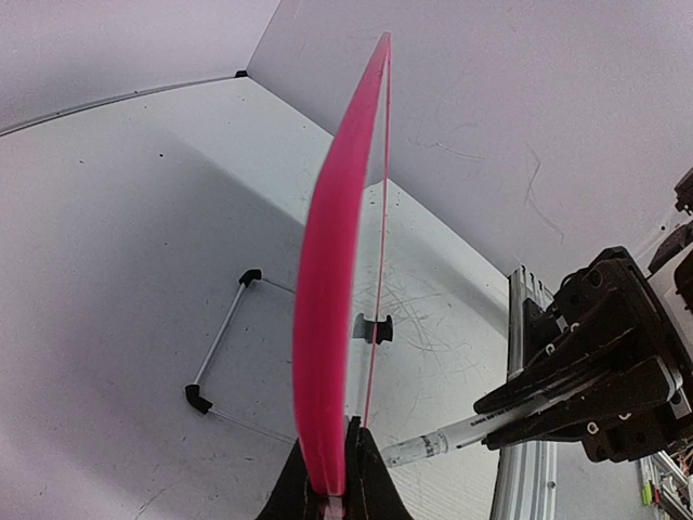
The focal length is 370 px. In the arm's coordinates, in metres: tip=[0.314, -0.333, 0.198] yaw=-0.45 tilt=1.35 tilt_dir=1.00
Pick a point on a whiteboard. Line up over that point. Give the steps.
Whiteboard: at (258, 360)
Spot straight below the gripper: (206, 513)
Offset right in the picture ~ 0.021 m
Offset up in the picture ~ 0.142 m
Picture right, in the arm's axes = (cos(yaw), sin(yaw)) = (cos(-0.45), sin(-0.45)) = (0.900, -0.435)
Picture up, in the arm's axes = (-sin(yaw), cos(yaw)) = (0.435, 0.900)
Move = offset right * picture right + offset up * picture up = 0.021 * (0.900, -0.435) + 0.142 * (0.435, 0.900) = (0.081, 0.119) m
Goal = tip + move = (0.314, -0.333) + (0.081, 0.119) = (0.395, -0.214) m
Length of the move = sqrt(0.081**2 + 0.119**2) = 0.144 m
Lined up before the move (within 0.02 m)? 0.144 >= 0.02, so no
